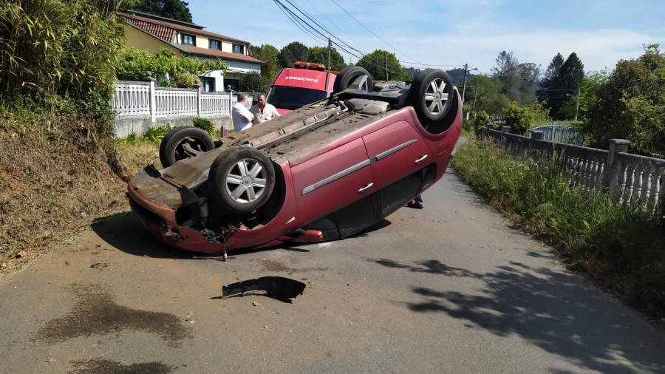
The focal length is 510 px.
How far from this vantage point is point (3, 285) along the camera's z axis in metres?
4.79

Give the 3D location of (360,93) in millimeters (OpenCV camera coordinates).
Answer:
(426, -1437, 7852)

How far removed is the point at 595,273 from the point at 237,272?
14.2 feet

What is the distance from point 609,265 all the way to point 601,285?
0.38 m

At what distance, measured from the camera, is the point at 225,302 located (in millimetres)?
4910

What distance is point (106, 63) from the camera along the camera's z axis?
8.28 meters

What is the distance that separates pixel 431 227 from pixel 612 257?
2.67 m

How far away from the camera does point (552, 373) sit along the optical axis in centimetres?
394

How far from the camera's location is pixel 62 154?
7617 mm

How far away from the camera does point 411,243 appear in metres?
7.31

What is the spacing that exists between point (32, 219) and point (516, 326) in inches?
216

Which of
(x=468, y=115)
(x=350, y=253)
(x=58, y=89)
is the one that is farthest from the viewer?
(x=468, y=115)

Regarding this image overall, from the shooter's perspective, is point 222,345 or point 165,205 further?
point 165,205

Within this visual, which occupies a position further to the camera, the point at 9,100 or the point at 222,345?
the point at 9,100

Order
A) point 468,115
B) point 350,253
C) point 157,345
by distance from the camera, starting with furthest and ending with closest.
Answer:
point 468,115 → point 350,253 → point 157,345

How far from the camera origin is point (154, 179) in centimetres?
624

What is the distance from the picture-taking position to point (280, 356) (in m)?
3.96

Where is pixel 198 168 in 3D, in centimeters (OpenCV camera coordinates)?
(-160, -22, 608)

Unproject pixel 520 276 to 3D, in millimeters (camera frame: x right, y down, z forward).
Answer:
(2264, 1081, 6148)

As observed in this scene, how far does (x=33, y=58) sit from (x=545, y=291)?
717 centimetres

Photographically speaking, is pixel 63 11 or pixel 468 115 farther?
pixel 468 115

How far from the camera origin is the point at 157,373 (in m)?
3.59

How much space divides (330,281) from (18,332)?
2.95 metres
